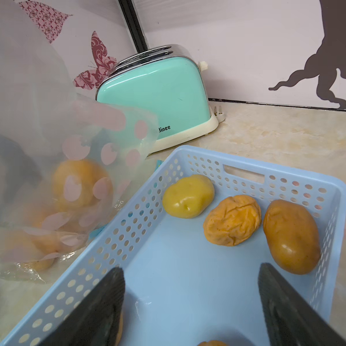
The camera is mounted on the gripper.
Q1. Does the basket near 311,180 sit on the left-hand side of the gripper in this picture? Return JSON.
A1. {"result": false}

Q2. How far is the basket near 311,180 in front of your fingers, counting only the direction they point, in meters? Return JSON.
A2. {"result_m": 0.145}

